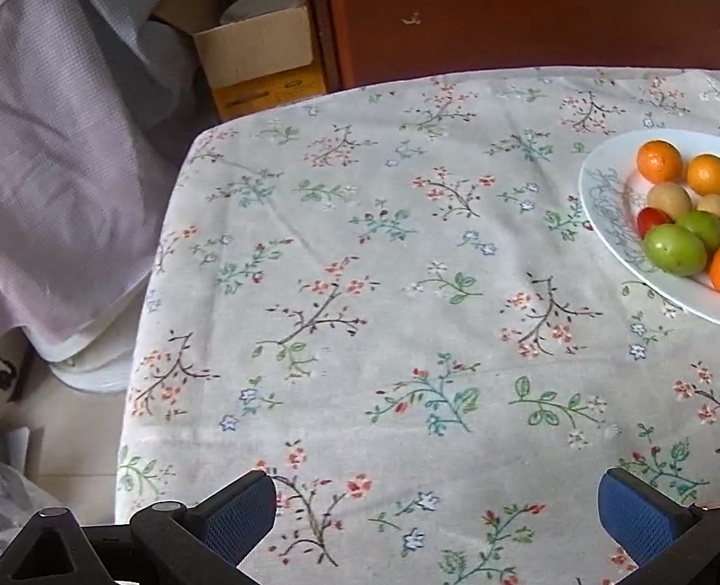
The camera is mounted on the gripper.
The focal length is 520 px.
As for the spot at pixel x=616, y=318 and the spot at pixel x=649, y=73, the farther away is the spot at pixel x=649, y=73.
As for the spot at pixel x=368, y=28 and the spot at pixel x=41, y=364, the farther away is the spot at pixel x=41, y=364.
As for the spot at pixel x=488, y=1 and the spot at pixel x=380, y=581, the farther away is the spot at pixel x=488, y=1.
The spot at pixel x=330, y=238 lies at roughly 32.3 centimetres from the camera.
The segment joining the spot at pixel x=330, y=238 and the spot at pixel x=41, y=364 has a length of 68.7 centimetres.
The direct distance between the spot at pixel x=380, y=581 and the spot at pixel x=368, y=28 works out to 39.3 centimetres.
